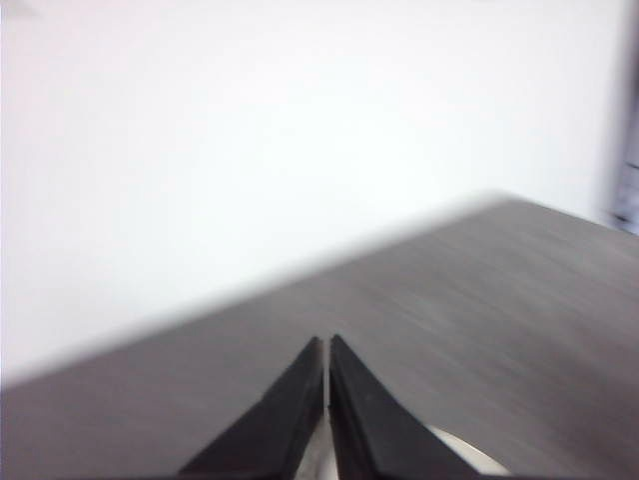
depth of the surface at [381, 99]
A) 165.0 centimeters B) 84.7 centimeters
=> B
the desk located at [479, 311] or the surface at [220, 81] nearer to camera
A) the desk located at [479, 311] B) the surface at [220, 81]
=> B
If I'm looking through this camera, how far away is the surface at [308, 286]?
A) 85.5 centimeters B) 54.9 centimeters
=> A
How much deeper does the surface at [535, 72] sit in the image than the surface at [92, 277]?
A) 37.6 centimeters B) 75.2 centimeters
=> A
How far from the camera would you say the surface at [296, 272] is?
A) 142.8 centimeters B) 89.7 centimeters
=> B
